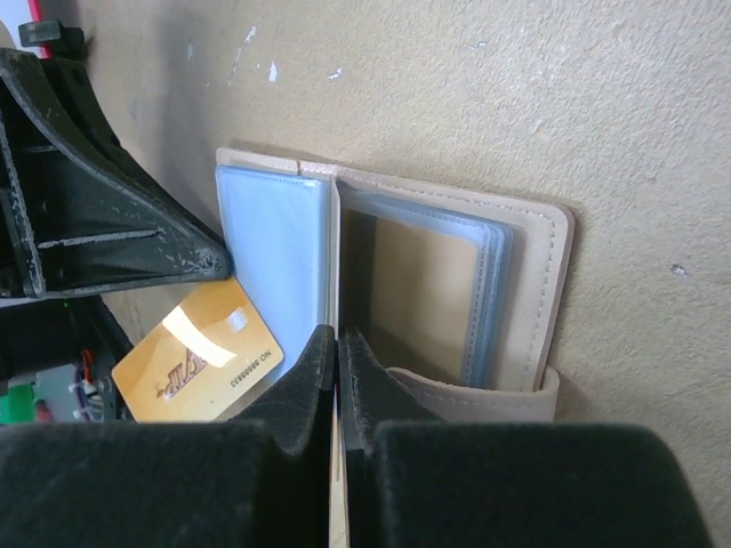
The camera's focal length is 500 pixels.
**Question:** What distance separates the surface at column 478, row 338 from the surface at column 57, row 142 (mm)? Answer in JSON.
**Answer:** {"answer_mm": 175}

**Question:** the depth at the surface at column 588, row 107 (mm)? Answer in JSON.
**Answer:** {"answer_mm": 111}

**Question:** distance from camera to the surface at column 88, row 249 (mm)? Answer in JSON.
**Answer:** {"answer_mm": 211}

